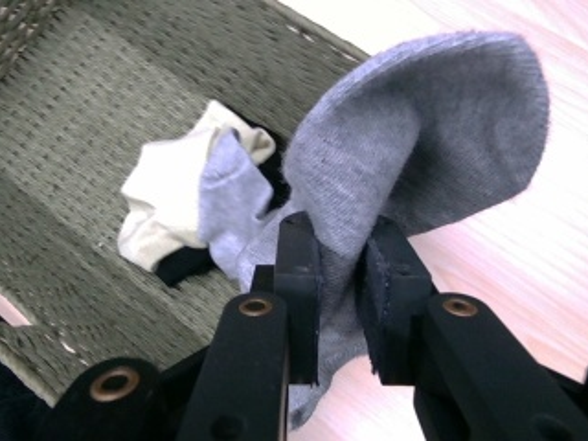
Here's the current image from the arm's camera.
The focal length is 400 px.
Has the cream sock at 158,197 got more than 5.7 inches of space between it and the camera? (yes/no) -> yes
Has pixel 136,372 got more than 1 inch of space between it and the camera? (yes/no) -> yes
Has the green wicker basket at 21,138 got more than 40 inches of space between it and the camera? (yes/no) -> no
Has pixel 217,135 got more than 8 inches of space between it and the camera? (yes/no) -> yes
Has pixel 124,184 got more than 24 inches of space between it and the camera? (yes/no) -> no
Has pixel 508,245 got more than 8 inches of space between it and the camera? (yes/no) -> yes
